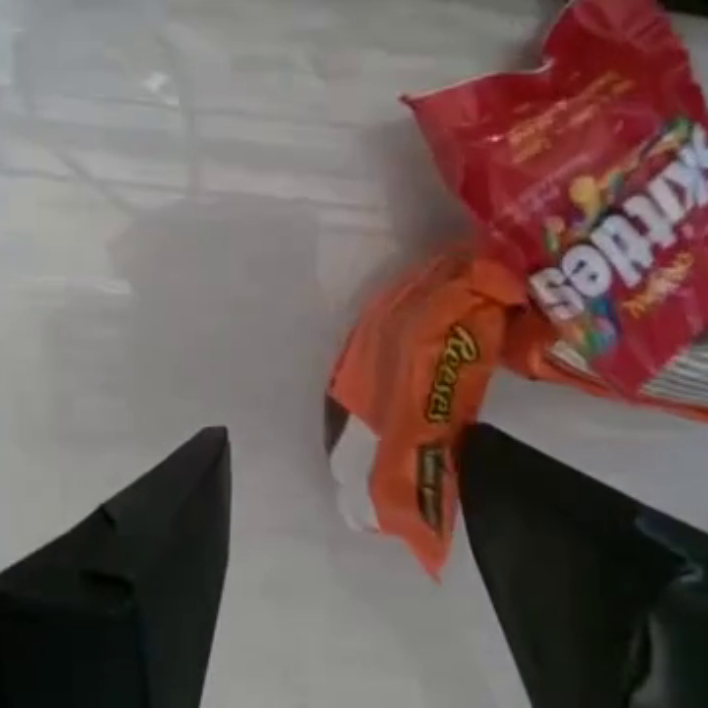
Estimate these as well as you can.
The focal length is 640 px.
If the frame were rotated by one half-turn, where would the orange packet at (421, 402) sit relative to the crumpled red packet at (618, 213), right or left?
Right
If the crumpled red packet at (618, 213) were pushed directly away from the centre of the photo, which way would it move in the image, left or right?
Right
